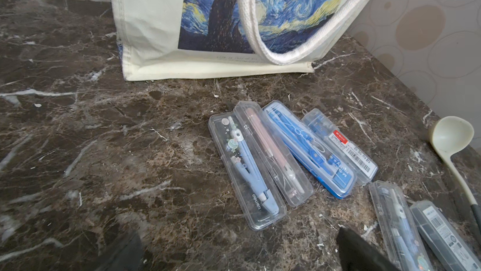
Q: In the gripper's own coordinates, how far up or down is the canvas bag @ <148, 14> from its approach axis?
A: 9.5 cm up.
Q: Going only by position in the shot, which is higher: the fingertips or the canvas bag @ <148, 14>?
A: The canvas bag @ <148, 14>.
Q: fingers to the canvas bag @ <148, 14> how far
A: 21.4 cm.
